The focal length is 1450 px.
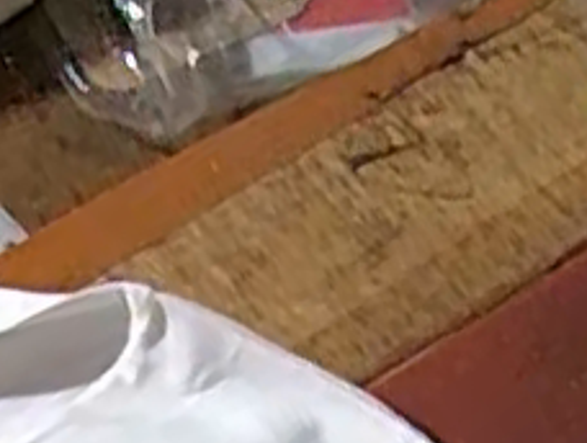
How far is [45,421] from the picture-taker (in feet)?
1.349

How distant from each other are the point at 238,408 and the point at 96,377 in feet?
0.153

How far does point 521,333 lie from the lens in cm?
43.3

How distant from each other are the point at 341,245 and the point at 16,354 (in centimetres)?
10.6

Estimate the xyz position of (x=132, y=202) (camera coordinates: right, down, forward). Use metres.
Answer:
(-0.052, -0.006, 0.471)

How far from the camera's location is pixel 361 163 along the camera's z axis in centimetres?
47.4

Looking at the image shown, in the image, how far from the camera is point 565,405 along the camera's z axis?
0.416m

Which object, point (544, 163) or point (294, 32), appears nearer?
point (544, 163)

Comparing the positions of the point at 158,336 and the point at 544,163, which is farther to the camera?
the point at 544,163

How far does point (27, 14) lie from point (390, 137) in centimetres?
28.4

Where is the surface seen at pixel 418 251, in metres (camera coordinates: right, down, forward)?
(0.039, 0.009, 0.454)

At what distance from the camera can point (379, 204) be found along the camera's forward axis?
18.32 inches

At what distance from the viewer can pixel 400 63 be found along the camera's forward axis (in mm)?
501

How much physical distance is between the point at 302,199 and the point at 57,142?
23.0 centimetres

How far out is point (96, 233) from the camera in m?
0.466

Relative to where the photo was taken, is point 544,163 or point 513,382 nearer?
point 513,382

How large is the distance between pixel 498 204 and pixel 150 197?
11.2 centimetres

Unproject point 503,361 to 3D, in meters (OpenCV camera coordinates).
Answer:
(0.061, 0.041, 0.427)

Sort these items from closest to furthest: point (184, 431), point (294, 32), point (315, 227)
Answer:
1. point (184, 431)
2. point (315, 227)
3. point (294, 32)

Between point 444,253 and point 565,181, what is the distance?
4.9 centimetres

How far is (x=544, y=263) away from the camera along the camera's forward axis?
44.8cm

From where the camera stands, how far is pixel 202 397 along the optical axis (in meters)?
0.409

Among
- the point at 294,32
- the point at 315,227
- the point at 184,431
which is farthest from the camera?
the point at 294,32
